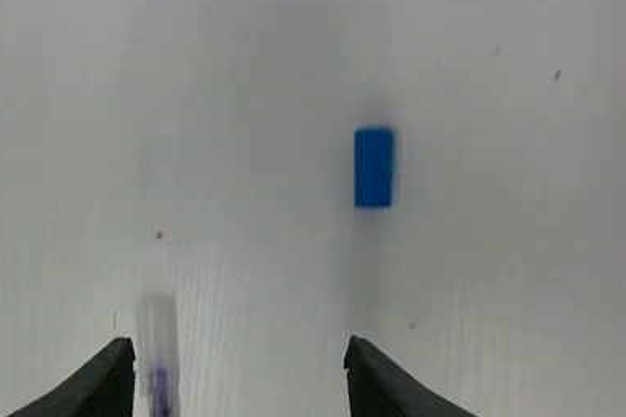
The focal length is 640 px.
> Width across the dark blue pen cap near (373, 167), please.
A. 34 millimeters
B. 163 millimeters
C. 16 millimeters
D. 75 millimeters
C. 16 millimeters
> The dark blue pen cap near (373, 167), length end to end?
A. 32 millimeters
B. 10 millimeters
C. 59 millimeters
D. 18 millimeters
A. 32 millimeters
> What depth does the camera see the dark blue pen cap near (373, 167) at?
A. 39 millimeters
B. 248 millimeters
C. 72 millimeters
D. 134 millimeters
B. 248 millimeters
